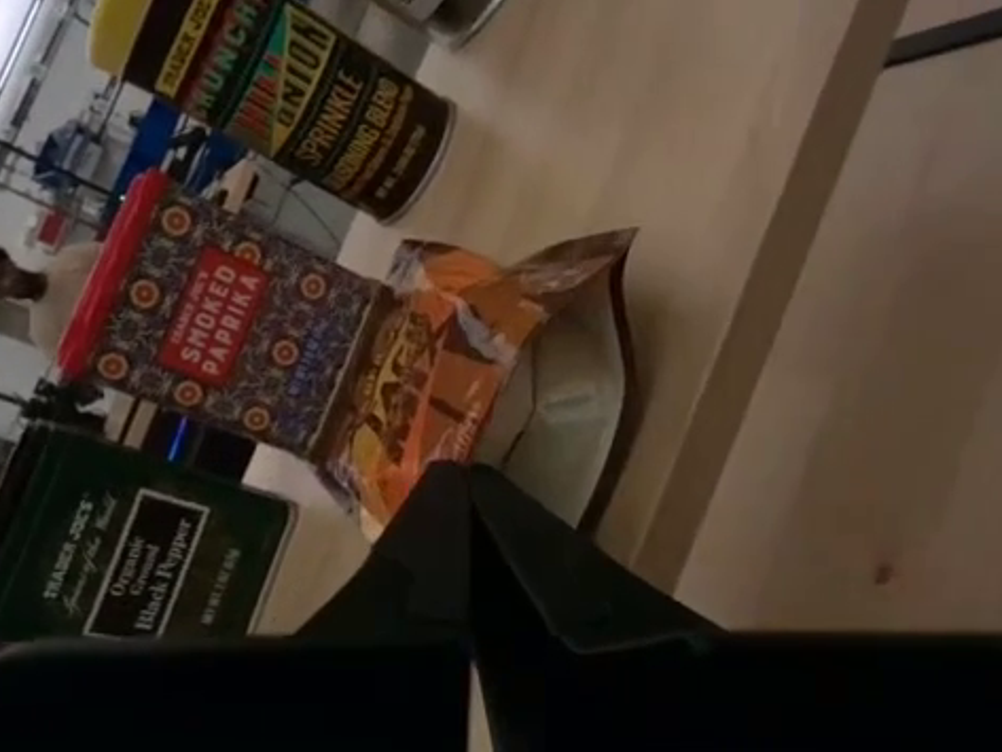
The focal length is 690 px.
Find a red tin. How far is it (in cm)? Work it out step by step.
Location: (229, 329)
Edges: (179, 410), (266, 228)
Span in the image = sqrt((266 - 179)^2 + (410 - 228)^2) = 202 px
True span ≈ 6.0 cm
Distance from the camera = focal length * true span / span in the image = 690 * 6.0 / 202 = 20.5 cm
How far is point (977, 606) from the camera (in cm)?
18.2
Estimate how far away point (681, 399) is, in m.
0.11
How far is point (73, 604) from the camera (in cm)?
19.3
